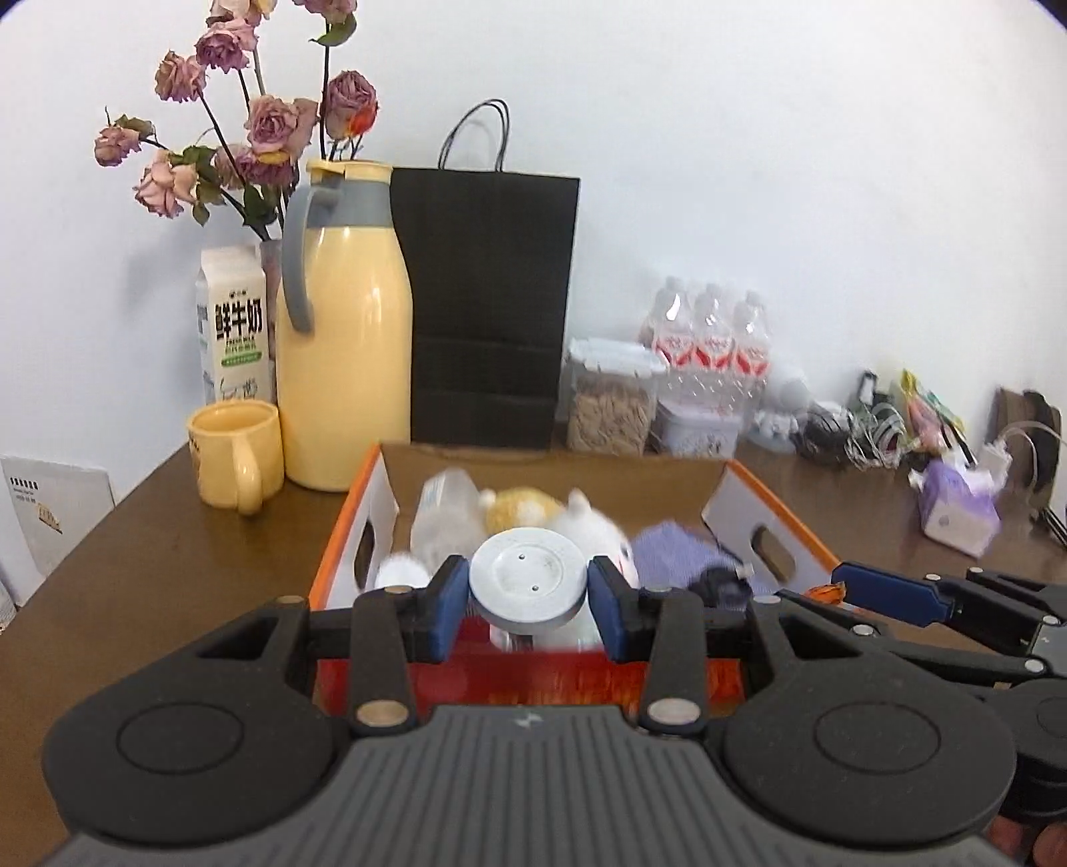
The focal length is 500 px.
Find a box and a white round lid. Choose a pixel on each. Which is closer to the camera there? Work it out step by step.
Box: pixel (347, 527), depth: about 29.4 cm
White round lid: pixel (529, 579), depth: about 13.5 cm
Comparison: 13.5 < 29.4
Answer: white round lid
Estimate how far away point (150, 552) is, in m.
0.324
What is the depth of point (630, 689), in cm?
23.5
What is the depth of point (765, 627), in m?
0.083
